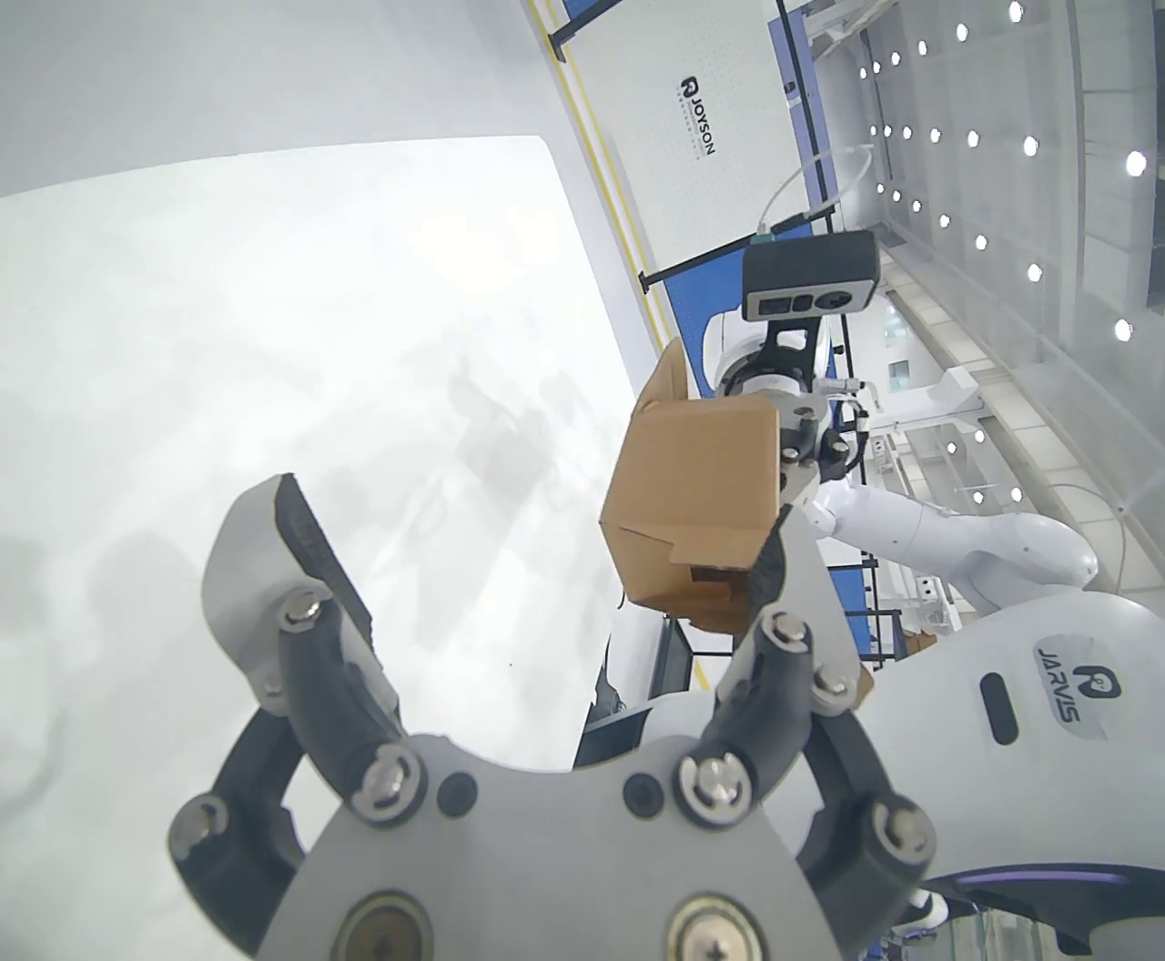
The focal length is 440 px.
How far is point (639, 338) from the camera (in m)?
2.858
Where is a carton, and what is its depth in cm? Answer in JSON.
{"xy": [693, 495], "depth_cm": 20.3}
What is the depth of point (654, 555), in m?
0.214
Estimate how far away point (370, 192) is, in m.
0.329
